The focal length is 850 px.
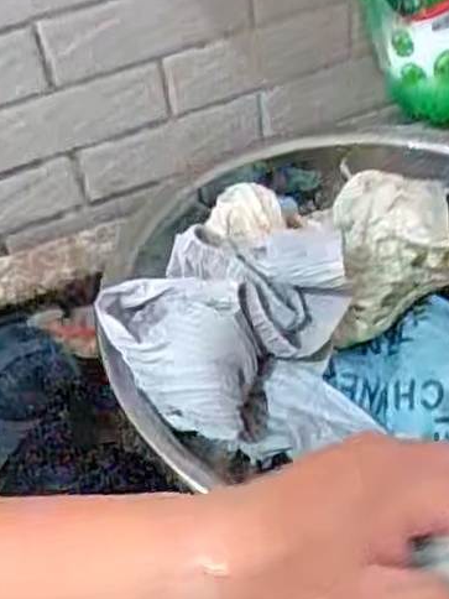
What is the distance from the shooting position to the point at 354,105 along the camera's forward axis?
706mm

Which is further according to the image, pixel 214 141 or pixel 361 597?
pixel 214 141

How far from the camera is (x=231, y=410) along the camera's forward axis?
1.604 feet

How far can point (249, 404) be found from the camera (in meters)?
0.49

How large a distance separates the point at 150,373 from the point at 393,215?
0.562 ft

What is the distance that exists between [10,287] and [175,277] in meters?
0.19

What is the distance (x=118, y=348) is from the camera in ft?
1.63

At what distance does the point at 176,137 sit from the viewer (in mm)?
689

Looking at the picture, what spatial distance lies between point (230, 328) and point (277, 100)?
0.27m

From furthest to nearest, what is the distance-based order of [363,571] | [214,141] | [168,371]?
[214,141] > [168,371] > [363,571]

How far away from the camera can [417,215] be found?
505 millimetres

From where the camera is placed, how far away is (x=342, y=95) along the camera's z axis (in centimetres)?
70.1

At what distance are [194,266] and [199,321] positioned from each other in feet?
0.11

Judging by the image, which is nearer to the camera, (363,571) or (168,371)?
(363,571)

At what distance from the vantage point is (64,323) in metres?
0.68

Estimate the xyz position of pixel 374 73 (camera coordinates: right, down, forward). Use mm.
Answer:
(117, -170, 694)

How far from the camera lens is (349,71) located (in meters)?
0.69

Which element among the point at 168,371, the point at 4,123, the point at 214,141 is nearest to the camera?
the point at 168,371

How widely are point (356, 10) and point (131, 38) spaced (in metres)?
0.17

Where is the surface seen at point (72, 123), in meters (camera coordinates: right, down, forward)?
(-0.107, -0.122, 0.654)

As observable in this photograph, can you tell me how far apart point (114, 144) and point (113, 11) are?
0.316ft

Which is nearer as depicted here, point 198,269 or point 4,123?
point 198,269

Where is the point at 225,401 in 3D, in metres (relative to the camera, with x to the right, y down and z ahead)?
(0.001, 0.059, 0.488)
